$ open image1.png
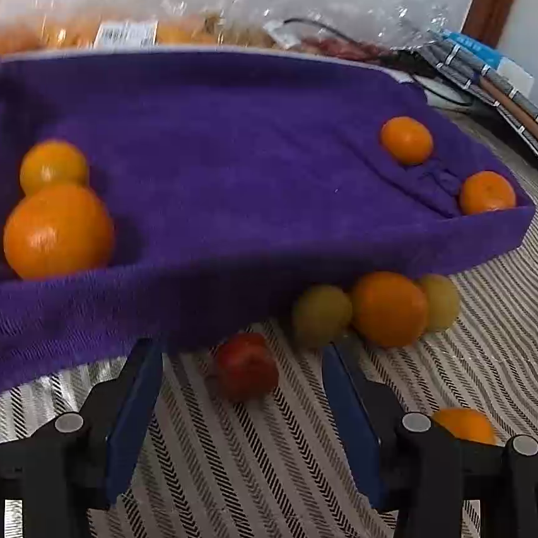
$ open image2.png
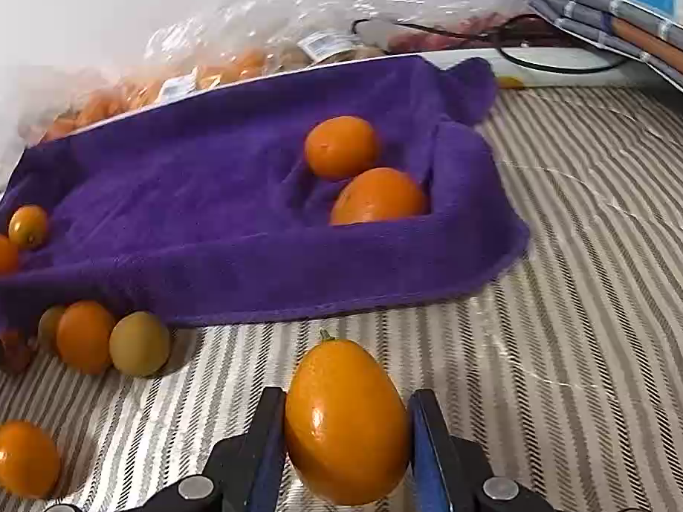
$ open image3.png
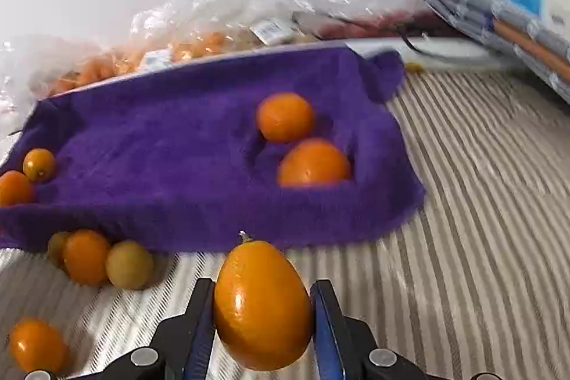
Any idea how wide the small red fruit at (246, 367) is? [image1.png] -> Just about 2.3 cm.
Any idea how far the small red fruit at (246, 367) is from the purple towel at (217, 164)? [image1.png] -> roughly 13.2 cm
